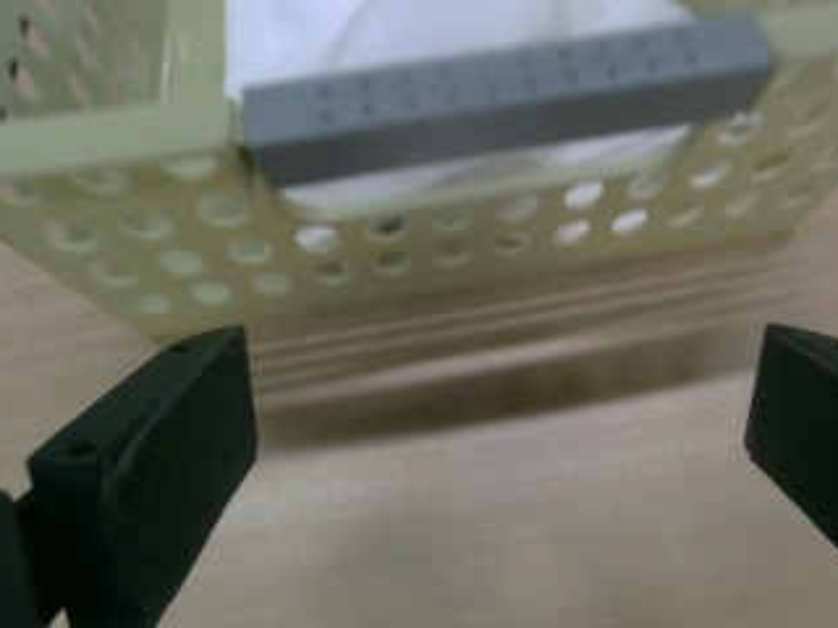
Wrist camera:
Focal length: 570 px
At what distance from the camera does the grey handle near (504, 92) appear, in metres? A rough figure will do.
0.08 metres
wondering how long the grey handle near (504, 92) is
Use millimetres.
79 millimetres
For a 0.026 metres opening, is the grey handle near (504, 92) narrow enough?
yes
